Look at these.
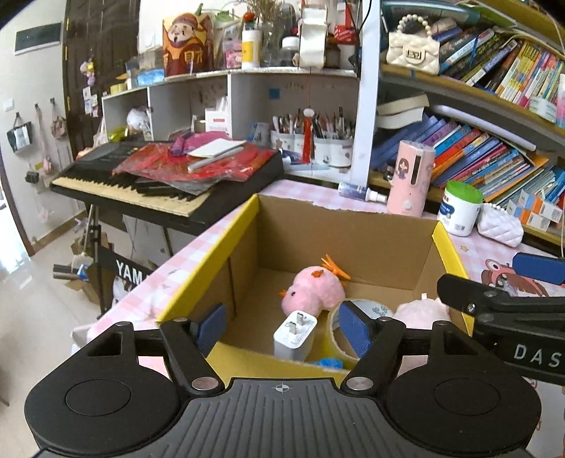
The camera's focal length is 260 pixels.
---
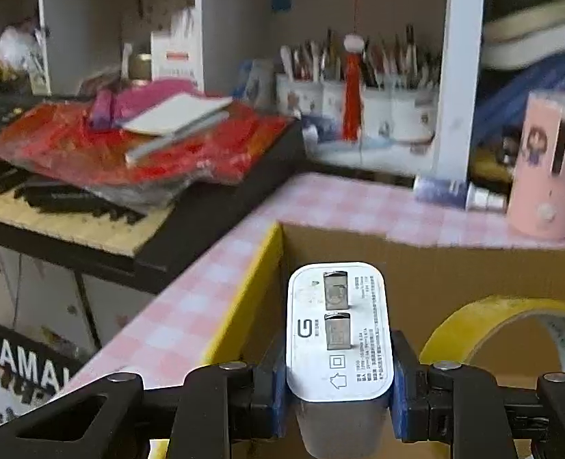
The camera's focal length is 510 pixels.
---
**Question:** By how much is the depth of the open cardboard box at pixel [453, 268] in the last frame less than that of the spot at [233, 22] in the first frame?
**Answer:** 38.1 centimeters.

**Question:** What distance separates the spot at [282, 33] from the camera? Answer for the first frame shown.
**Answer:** 60.2 centimeters.

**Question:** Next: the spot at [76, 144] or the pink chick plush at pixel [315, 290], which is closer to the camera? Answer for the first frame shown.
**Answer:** The pink chick plush at pixel [315, 290].

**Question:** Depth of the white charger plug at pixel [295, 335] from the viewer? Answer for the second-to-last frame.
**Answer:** 22.9 centimeters.

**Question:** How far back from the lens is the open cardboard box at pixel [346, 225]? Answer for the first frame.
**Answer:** 31.6 centimeters.

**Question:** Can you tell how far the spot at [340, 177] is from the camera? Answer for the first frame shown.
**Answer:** 72.7 centimeters.

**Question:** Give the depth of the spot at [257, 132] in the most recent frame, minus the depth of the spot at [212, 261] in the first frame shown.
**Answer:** 44.1 centimeters.

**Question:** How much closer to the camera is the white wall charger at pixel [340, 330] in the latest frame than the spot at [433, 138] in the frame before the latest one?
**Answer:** 43.2 centimeters.

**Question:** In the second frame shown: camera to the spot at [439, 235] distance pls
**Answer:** 55.4 centimeters.

